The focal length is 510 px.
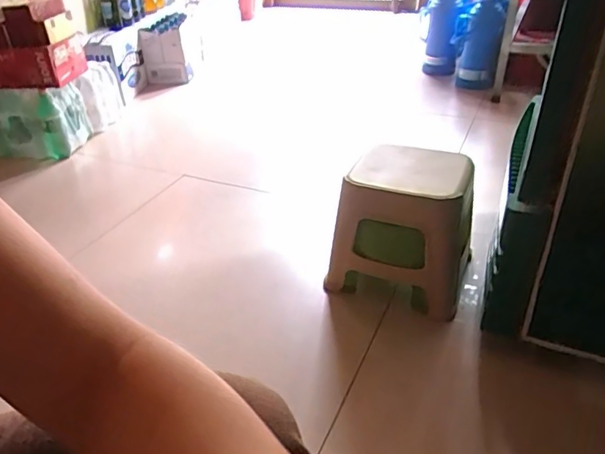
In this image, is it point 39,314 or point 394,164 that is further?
point 394,164

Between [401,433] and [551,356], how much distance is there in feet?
1.135

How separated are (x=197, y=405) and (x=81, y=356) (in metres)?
0.061

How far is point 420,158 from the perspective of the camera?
44.33 inches

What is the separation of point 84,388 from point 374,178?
89.0 centimetres

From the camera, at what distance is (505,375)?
97.0 centimetres

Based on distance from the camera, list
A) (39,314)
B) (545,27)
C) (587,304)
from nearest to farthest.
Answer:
(39,314), (587,304), (545,27)

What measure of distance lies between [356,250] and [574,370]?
1.460ft

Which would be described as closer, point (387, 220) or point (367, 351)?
point (387, 220)

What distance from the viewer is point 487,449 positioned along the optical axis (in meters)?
0.983

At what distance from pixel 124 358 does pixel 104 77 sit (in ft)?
7.249

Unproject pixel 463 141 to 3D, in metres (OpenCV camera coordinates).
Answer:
(0.679, -0.366, 2.210)

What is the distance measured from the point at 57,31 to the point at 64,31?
1.01 inches

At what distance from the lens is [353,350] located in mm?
1157

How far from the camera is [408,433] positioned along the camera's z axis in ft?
3.527

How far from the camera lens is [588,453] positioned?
882 millimetres

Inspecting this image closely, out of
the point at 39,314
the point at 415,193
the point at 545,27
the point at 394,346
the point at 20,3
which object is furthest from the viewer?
the point at 545,27

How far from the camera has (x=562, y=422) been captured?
2.981 ft

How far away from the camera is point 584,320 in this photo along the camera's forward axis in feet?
2.881

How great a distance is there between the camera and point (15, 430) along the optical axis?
320 millimetres

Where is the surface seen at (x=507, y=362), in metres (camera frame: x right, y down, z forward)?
(0.373, 0.249, 0.966)

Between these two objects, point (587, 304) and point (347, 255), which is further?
point (347, 255)

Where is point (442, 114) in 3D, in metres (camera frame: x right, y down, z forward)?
(0.610, -0.497, 2.269)
